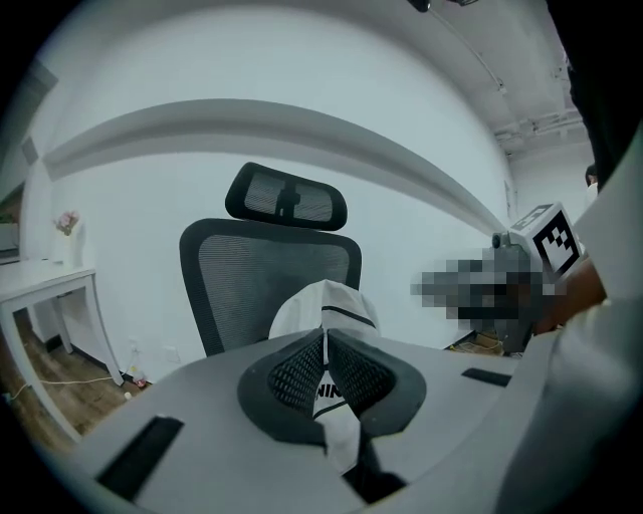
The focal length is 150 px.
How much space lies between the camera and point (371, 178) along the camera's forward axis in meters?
0.633

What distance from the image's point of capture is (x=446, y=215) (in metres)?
0.839

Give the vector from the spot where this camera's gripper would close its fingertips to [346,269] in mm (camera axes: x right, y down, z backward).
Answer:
(70, -11, -375)

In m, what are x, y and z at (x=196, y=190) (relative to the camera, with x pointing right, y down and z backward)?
(-0.476, -0.253, -0.451)

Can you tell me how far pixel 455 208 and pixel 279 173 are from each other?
1222 mm

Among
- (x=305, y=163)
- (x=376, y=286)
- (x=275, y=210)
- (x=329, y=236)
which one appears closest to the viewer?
(x=275, y=210)

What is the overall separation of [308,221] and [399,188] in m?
0.561

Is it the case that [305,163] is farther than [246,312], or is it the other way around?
[305,163]

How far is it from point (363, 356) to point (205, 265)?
13.37 inches

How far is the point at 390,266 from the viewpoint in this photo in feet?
2.235

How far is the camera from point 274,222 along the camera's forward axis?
37.9 centimetres

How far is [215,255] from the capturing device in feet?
0.954

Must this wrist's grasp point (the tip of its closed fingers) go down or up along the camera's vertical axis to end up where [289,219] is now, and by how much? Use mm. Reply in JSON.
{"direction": "up", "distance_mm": 155}

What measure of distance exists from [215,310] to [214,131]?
684 mm

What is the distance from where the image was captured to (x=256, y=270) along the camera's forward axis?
341mm

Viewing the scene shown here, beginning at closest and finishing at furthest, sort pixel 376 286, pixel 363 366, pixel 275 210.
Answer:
pixel 363 366, pixel 275 210, pixel 376 286

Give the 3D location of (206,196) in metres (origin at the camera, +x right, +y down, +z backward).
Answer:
(-0.433, -0.227, -0.466)

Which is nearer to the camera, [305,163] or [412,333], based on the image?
[305,163]

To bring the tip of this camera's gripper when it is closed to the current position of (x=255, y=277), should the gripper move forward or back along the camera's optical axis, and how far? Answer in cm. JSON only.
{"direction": "forward", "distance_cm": 22.6}

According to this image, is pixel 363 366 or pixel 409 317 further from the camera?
pixel 409 317

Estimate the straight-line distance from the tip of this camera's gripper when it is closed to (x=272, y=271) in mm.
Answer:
284

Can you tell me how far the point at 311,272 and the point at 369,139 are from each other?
22.36 inches

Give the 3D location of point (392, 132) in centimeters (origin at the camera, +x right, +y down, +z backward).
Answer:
(28.4, -50.5, -47.8)

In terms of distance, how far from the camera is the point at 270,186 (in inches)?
14.47

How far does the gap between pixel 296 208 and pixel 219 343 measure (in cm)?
38.4

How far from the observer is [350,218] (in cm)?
60.9

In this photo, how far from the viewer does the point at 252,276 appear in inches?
13.12
